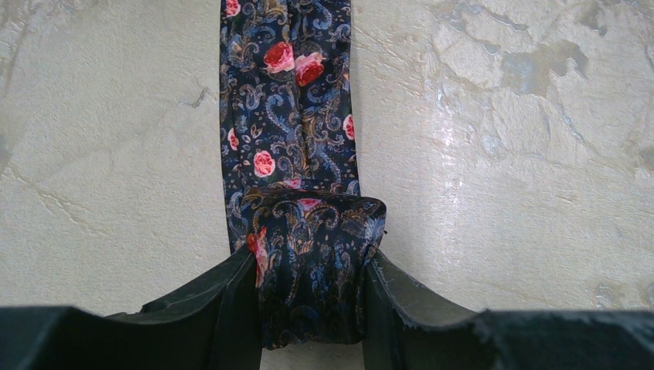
Input: Need depth of the point located at (312, 262) from the camera. Use a full sentence.
Output: The point located at (312, 262) has a depth from the camera of 11.0 centimetres.
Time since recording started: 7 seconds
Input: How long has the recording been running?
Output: The recording has been running for 7 seconds.
Input: Seen from the camera, which is farther off, the spot at (422, 261) or the spot at (259, 204)? Use a full sentence.
Output: Of the spot at (422, 261) and the spot at (259, 204), the camera is farther from the spot at (422, 261).
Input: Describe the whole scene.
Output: A long strip of dark, patterned fabric runs from the top of the view down to a pair of black gripper fingers, where its near end is bunched or folded over. The surface beneath is pale and slightly shiny, with uneven marks and worn-looking patches.
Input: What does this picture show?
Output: It shows a dark floral and paisley cloth between two black gripper fingers, above a pale, marked surface.
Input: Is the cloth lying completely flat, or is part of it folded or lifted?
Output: Part of it is folded over and raised near the gripper, while the rest lies along the surface.
